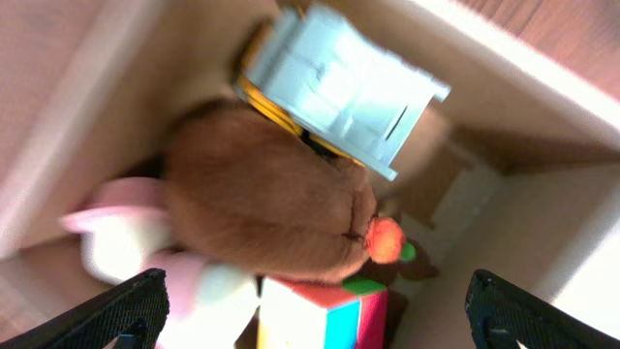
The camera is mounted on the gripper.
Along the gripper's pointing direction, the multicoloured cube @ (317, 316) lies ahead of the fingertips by 31 mm.
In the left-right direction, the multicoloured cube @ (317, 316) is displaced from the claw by 3 mm right.
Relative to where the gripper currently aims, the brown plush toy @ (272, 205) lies 16 mm left and 1 mm up.
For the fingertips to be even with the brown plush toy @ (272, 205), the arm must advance 45 mm.
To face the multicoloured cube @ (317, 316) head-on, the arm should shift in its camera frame down.
